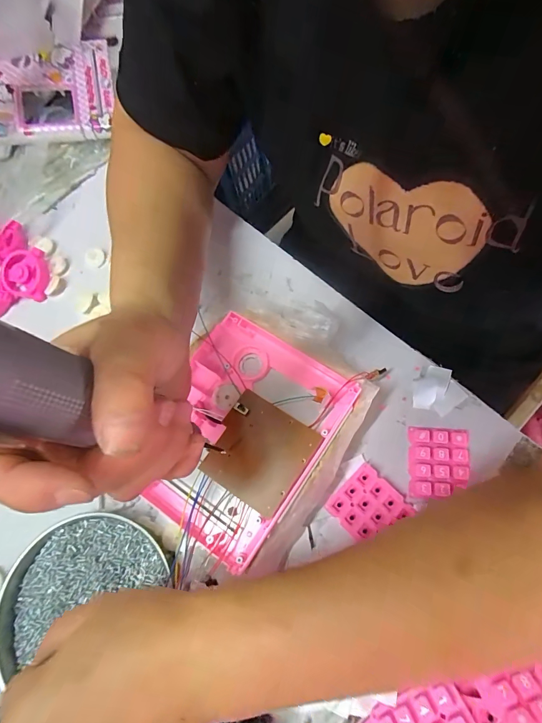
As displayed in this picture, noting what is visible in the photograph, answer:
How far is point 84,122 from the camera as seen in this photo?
45.5 centimetres

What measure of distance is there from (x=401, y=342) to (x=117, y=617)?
28.7 cm

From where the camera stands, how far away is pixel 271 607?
0.162 m

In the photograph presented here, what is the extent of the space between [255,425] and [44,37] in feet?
1.759

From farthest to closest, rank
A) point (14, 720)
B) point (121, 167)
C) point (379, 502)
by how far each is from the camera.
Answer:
point (121, 167) > point (379, 502) > point (14, 720)

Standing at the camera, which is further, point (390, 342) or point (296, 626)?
point (390, 342)

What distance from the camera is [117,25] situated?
1.771 ft

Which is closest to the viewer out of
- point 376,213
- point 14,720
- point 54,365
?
point 54,365

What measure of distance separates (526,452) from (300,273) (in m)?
0.265

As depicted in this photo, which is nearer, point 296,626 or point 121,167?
point 296,626

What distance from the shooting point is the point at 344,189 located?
0.755 ft

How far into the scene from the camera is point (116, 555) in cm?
28.7

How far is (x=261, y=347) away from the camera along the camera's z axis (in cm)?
30.6

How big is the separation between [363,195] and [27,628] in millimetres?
398

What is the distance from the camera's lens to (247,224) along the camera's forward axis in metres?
0.397

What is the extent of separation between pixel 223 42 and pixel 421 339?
1.057ft

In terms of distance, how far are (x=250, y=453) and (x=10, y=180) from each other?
42.7 centimetres

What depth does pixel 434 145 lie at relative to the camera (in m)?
0.292

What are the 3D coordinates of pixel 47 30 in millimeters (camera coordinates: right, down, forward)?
(-258, -387, 469)

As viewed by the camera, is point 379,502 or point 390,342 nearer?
point 379,502

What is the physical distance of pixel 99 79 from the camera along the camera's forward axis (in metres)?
0.465

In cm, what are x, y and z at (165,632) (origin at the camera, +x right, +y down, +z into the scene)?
(-4.8, 12.8, 16.1)

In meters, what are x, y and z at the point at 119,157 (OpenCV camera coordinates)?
(-0.118, -0.162, 0.307)
